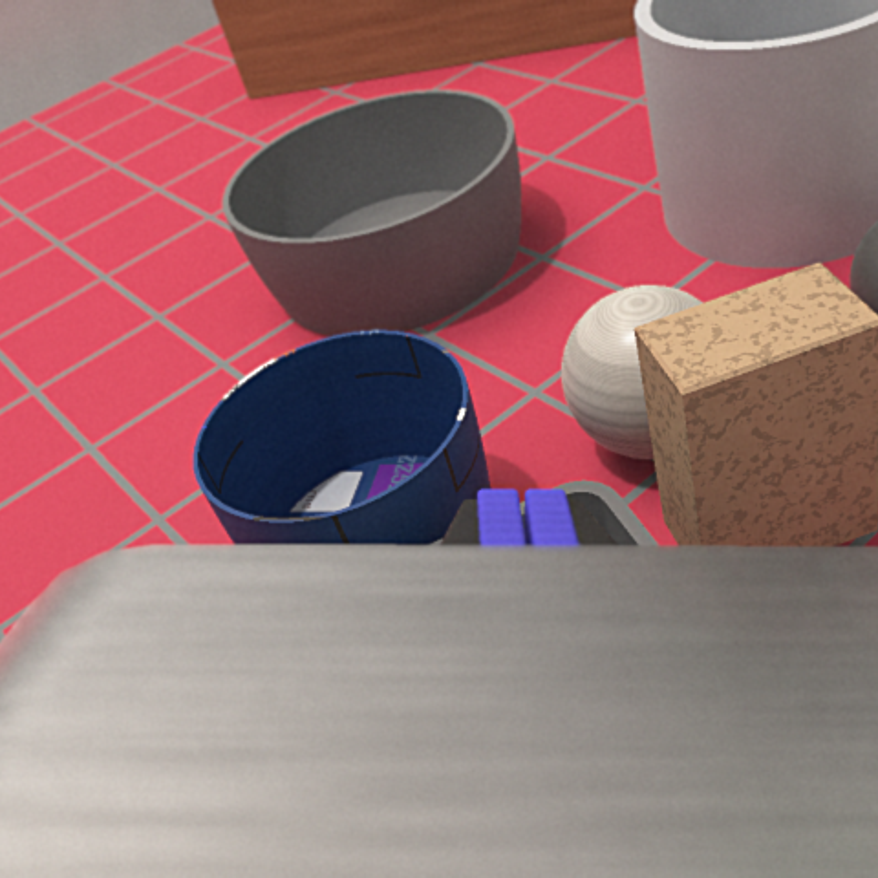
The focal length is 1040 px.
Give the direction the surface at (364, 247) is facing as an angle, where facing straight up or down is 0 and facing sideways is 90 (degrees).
88
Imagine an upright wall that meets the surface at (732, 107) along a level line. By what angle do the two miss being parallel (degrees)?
1
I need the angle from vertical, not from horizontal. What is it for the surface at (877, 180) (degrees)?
2
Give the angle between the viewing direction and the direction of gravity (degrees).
51
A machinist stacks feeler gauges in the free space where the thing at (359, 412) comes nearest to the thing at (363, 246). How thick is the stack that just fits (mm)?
55
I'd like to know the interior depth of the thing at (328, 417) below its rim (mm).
40
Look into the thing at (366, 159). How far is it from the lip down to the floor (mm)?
37
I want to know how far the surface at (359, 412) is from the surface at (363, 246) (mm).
59
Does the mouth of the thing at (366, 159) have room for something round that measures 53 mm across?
yes
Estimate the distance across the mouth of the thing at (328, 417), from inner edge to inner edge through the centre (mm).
63
